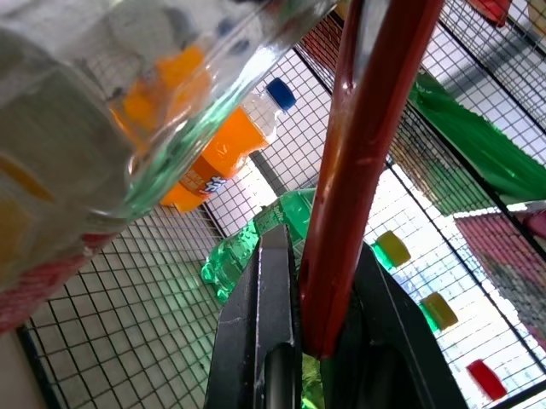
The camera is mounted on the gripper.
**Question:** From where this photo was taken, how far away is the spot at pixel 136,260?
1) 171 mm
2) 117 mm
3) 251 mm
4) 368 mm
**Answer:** 3

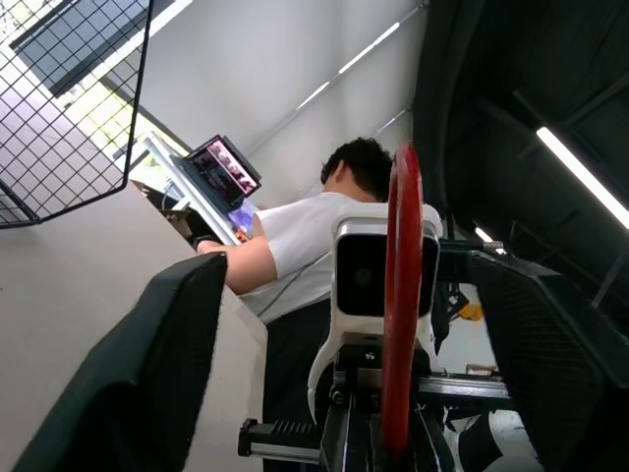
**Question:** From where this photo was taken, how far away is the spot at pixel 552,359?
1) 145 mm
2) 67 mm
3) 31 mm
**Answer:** 2

